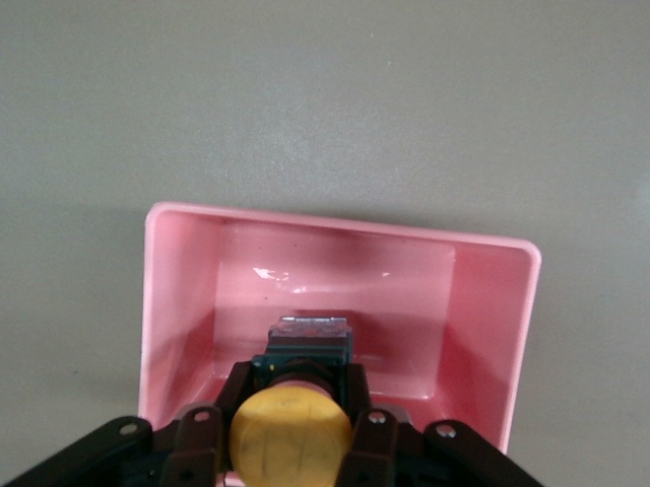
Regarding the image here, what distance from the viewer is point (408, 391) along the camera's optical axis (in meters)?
0.222

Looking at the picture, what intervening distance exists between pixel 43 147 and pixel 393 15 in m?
0.197

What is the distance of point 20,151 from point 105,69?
0.064 metres

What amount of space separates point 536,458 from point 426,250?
0.142 meters

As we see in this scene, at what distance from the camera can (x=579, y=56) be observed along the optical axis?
20.2cm

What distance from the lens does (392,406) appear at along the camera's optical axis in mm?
208

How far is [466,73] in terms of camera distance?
7.99 inches

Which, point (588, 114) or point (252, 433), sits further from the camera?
point (588, 114)

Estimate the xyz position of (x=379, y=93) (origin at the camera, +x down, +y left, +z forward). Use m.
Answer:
(-0.079, -0.027, 0.204)

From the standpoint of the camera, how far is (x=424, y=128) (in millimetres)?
206

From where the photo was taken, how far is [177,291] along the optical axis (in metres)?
0.164

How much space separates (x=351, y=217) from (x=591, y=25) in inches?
6.19

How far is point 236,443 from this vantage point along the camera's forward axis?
11.5cm

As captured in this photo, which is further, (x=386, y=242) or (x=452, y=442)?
(x=386, y=242)

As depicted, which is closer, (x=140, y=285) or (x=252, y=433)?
(x=252, y=433)

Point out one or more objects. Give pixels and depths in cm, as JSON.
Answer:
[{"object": "yellow button", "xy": [290, 436], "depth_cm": 11.3}]

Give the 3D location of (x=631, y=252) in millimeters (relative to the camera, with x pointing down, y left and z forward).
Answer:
(4, -167, 214)

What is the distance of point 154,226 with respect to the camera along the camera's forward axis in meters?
0.138
